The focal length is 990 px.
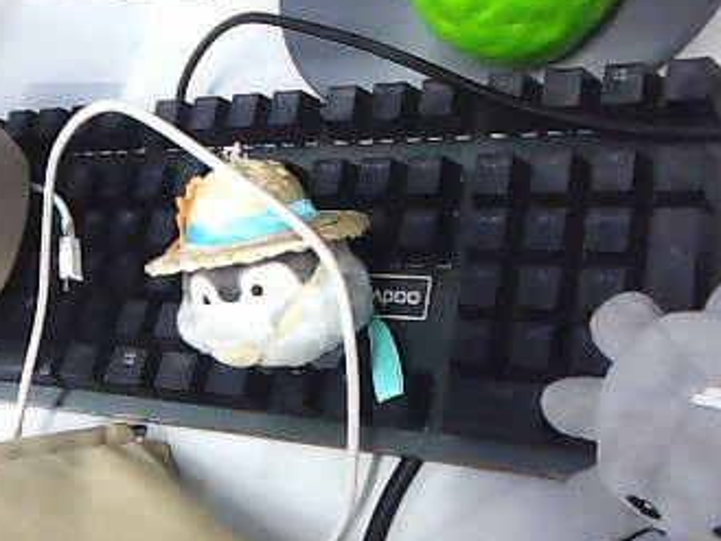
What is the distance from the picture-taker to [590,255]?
320mm

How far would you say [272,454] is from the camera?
1.240 feet

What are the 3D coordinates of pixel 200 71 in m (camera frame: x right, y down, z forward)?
(-0.077, -0.096, 0.475)

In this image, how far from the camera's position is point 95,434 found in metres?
0.378

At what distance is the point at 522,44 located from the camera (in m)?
0.354

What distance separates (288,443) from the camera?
378 millimetres

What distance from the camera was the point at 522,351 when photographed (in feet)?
1.037

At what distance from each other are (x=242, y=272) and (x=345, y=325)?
0.037 meters

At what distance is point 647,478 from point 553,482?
0.092m

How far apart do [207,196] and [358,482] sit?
0.120 meters

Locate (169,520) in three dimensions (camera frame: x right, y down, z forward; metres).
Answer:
(-0.062, 0.082, 0.322)

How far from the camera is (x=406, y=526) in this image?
34.7 cm

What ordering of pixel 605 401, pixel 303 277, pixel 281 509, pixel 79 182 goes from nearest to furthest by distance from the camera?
pixel 605 401 → pixel 303 277 → pixel 281 509 → pixel 79 182

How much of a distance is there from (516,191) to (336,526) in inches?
5.25

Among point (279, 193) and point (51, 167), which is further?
point (51, 167)

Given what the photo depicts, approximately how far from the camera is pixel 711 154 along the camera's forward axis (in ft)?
1.037

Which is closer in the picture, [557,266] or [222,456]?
[557,266]

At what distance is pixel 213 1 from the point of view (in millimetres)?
493

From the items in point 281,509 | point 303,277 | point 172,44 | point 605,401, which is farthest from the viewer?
point 172,44

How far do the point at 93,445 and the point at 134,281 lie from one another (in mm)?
66

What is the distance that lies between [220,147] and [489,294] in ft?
0.454

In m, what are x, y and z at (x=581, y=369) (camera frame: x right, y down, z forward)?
(0.065, 0.029, 0.308)

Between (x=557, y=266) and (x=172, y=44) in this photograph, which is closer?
(x=557, y=266)
